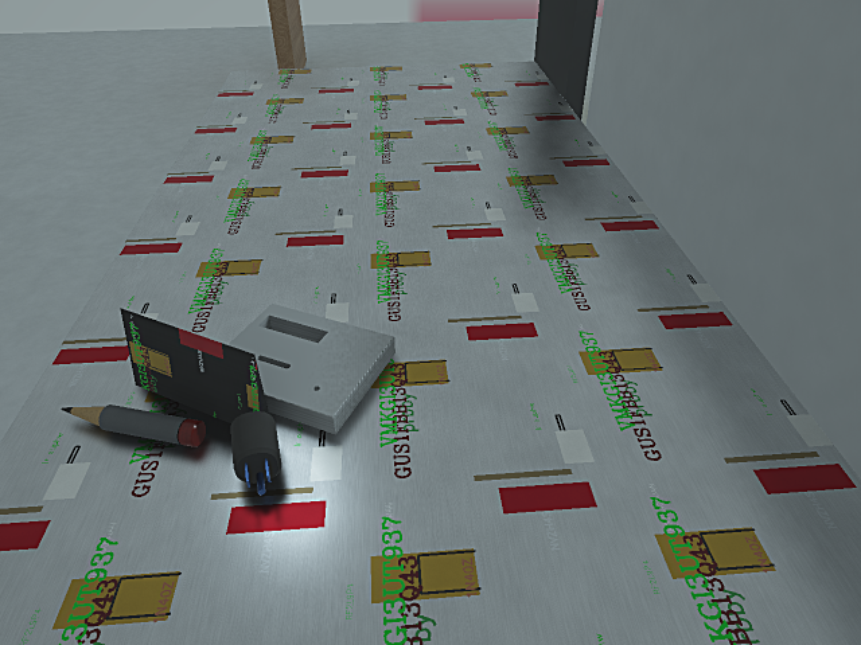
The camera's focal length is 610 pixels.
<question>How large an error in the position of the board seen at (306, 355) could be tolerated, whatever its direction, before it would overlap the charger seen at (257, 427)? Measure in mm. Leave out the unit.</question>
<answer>20</answer>
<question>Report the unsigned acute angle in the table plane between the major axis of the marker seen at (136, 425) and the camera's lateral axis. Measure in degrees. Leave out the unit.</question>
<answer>13</answer>
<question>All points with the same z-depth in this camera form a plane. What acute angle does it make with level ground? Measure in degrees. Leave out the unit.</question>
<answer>52</answer>
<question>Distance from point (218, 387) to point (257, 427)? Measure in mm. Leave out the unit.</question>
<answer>58</answer>
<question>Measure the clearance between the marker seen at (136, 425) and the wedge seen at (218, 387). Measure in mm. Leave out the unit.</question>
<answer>16</answer>
